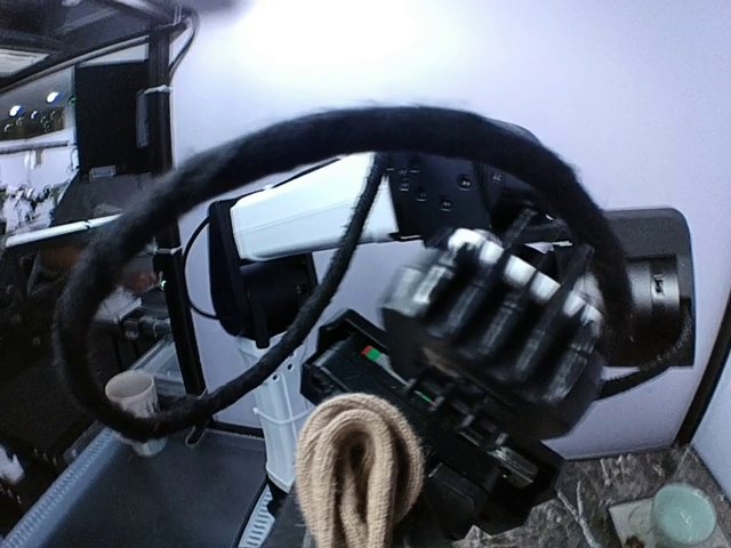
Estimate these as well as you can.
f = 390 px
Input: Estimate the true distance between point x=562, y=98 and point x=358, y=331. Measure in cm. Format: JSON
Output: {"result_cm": 50.8}
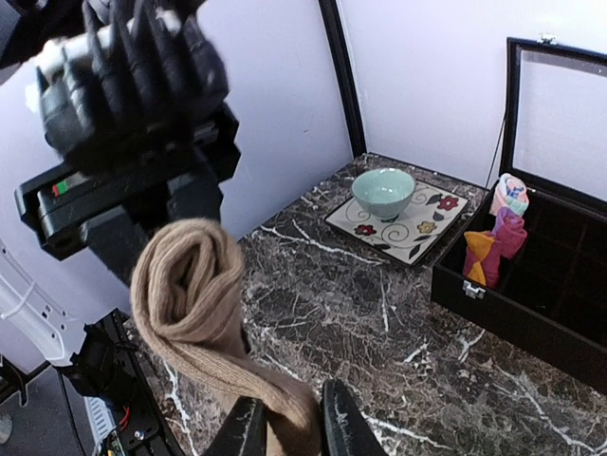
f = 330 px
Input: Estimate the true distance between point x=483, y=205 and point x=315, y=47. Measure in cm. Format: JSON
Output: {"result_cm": 51.1}
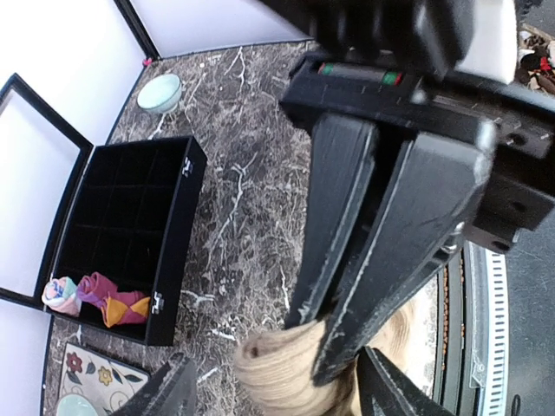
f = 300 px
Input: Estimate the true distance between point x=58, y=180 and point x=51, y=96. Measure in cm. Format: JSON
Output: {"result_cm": 18.6}
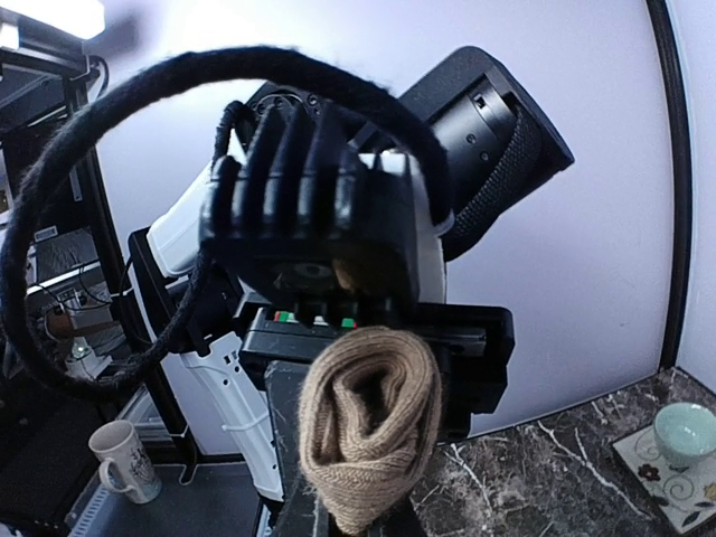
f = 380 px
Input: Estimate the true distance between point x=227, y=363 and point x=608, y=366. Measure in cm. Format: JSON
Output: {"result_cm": 70.3}
